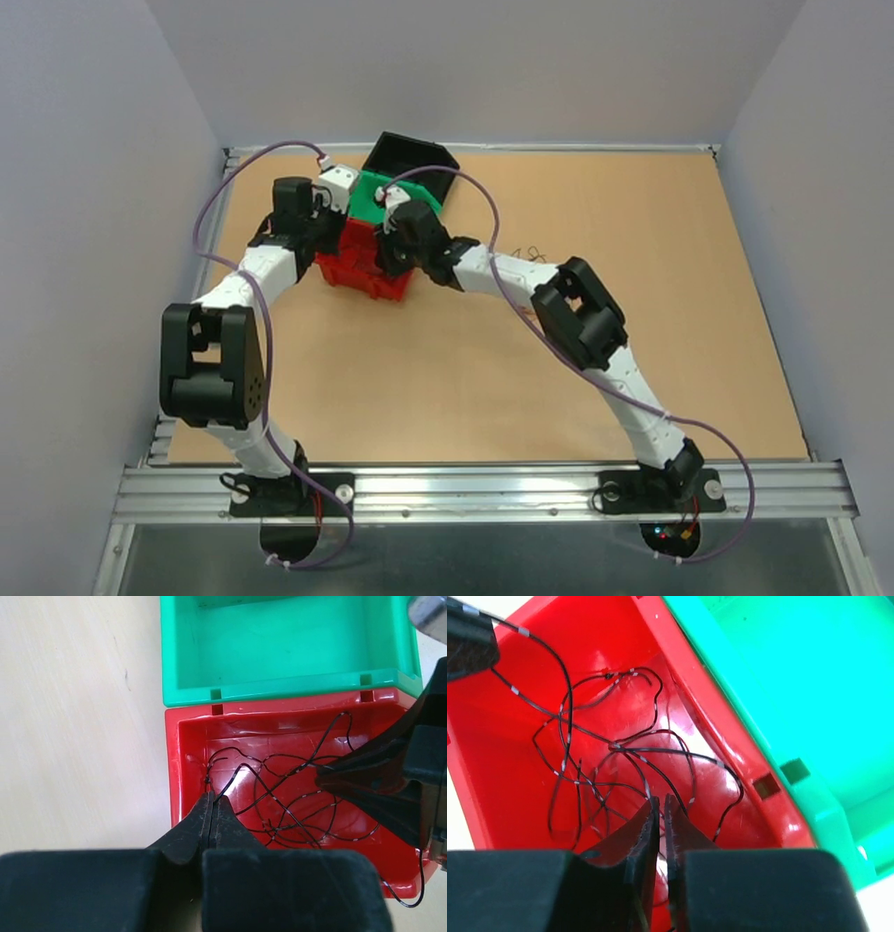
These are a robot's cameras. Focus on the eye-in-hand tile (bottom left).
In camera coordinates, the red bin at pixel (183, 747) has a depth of 181 mm.
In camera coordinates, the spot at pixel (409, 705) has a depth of 173 mm.
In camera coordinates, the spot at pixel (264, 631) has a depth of 248 mm.
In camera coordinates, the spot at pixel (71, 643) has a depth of 280 mm.
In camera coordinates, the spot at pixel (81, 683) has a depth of 276 mm.
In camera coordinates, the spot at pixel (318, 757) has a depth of 231 mm.
